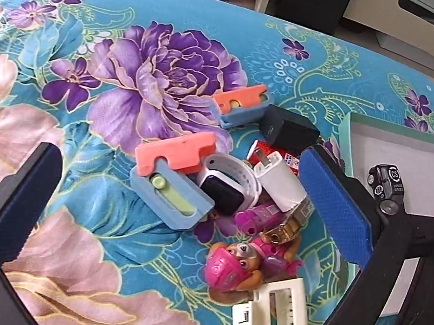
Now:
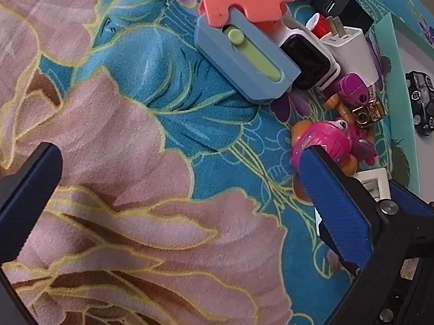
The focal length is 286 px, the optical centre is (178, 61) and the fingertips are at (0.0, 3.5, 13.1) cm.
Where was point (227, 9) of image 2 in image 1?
[153, 161]
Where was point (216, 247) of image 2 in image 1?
out of view
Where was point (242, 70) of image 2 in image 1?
[160, 209]
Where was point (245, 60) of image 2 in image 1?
[165, 200]
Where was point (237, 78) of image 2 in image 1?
[160, 213]
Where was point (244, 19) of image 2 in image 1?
[167, 168]
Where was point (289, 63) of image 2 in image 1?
[203, 200]
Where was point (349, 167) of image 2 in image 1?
[251, 280]
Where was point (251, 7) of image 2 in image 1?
[173, 157]
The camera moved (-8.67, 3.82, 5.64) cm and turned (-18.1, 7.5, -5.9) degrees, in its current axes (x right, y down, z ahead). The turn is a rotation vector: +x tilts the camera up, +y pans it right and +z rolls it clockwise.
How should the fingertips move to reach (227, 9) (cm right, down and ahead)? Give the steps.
In image 1: (153, 161)
Lens distortion: small
With the camera's turn undone = (153, 161) rotated by (18.1, -7.5, 5.9) degrees = (112, 63)
Disparity in x = 112 - 227 = -115 px
Pixels from centre = 112 - 178 = -66 px
Depth = (focal length × move right - pixels from centre × move ahead) / disparity = (286 × (-8.67) - (-66) × 5.64) / (-115) = (-2479.62 - (-372.24)) / (-115) = -2107.38 / (-115) = 18.3 cm
Right of the camera ≈ 3.2 cm
Down from the camera ≈ -3.5 cm
From the fingertips = (right, down, depth) - fingertips = (3.2, -3.5, 18.3) - (0.0, 3.5, 13.1) = (3.2, -7.0, 5.2) cm
Would the fingertips close on that exact spot? no
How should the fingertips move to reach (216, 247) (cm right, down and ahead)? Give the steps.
In image 1: out of view, so can't triangulate
Depth by eye ≈ 12.2 cm
Right of the camera ≈ 1.9 cm
Down from the camera ≈ 9.4 cm
From the fingertips = (right, down, depth) - fingertips = (1.9, 9.4, 12.2) - (0.0, 3.5, 13.1) = (1.9, 5.9, -0.9) cm
Would the fingertips close on that exact spot? no
